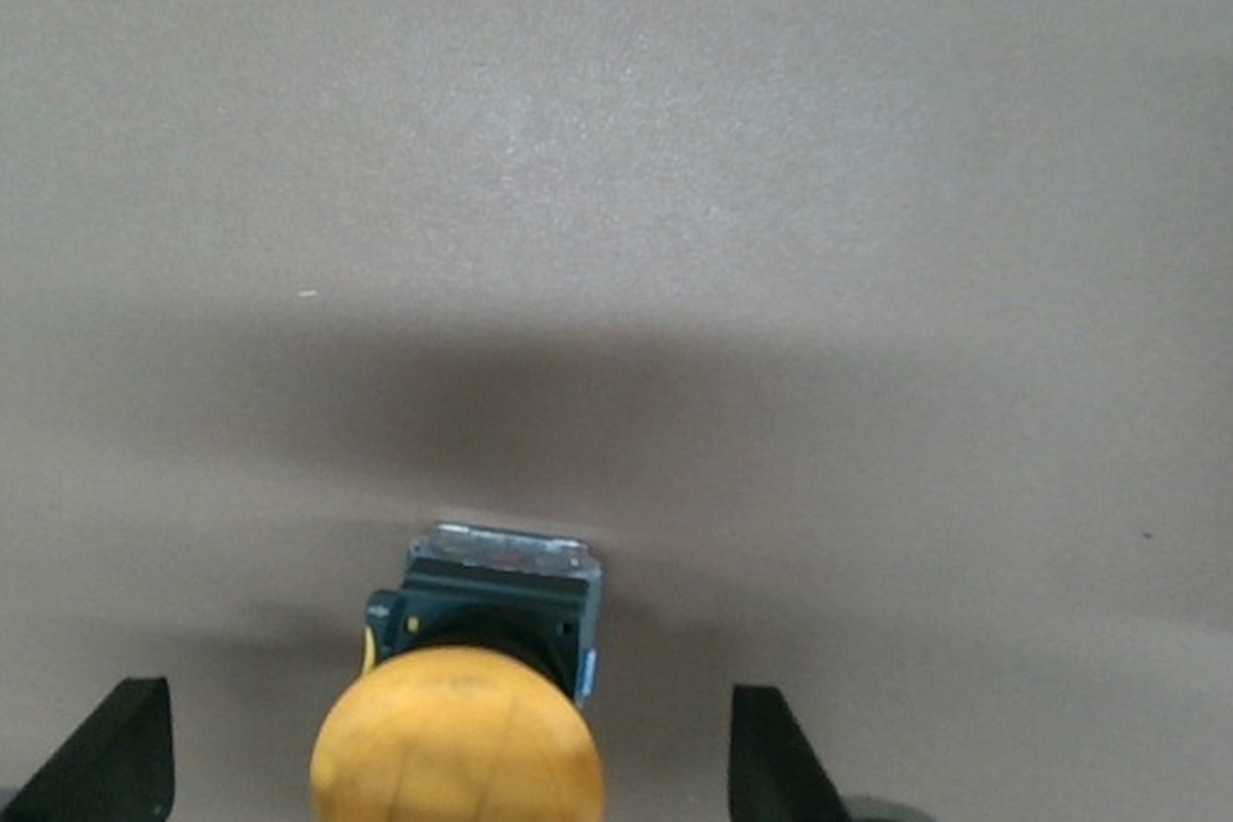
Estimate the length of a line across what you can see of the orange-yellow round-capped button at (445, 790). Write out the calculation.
Actual size ~ 3.8 cm
Endpoints: (313, 790), (601, 790)
Size in pixels = 601 - 313 = 288 px
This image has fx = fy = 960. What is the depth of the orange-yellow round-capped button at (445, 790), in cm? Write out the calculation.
Distance = focal length * actual size / size in pixels = 960 * 3.8 / 288 = 12.7 cm
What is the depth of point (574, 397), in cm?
19.6
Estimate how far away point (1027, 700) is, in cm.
19.7
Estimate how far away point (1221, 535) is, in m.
0.192
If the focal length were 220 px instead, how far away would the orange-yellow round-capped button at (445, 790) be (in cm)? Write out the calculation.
Distance = focal length * actual size / size in pixels = 220 * 3.8 / 288 = 2.9 cm
